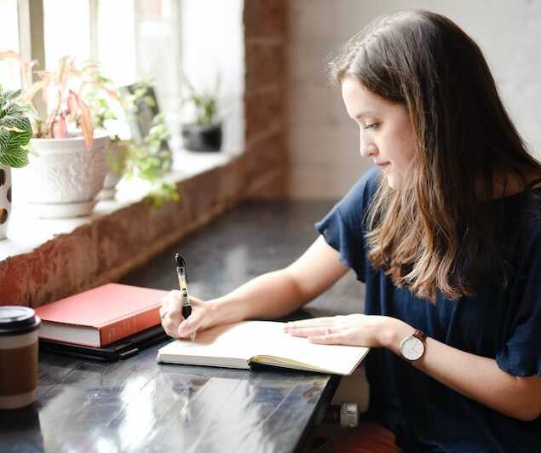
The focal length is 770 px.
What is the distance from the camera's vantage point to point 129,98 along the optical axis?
2.06 m

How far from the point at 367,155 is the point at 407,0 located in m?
2.14

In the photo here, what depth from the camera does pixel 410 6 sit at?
3.31 meters

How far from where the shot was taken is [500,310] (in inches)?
53.1

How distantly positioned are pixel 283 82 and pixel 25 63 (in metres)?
2.00

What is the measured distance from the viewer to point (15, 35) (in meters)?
1.87

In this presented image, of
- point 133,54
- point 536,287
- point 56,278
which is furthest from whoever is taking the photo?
point 133,54

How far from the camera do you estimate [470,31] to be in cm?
325

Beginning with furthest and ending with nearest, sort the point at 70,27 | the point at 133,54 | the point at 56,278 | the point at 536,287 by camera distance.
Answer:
the point at 133,54 → the point at 70,27 → the point at 56,278 → the point at 536,287

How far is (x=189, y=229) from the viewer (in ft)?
8.18

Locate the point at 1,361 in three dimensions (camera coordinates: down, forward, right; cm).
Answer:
(20, 113, -39)

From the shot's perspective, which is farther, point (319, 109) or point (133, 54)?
point (319, 109)

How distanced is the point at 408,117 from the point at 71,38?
1.20 m

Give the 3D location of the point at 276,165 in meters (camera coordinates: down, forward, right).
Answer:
(-0.28, 3.54, 0.03)

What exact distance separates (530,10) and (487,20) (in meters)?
0.17

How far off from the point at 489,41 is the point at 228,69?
1.13 m

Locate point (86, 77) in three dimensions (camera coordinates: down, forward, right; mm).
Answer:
(-354, 1825, -436)

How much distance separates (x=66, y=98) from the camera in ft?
5.50

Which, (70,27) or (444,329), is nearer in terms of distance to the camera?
(444,329)

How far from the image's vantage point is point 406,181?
138cm

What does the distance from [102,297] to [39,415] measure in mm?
446

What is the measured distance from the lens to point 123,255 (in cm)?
200

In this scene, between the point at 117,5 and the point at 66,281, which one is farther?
the point at 117,5
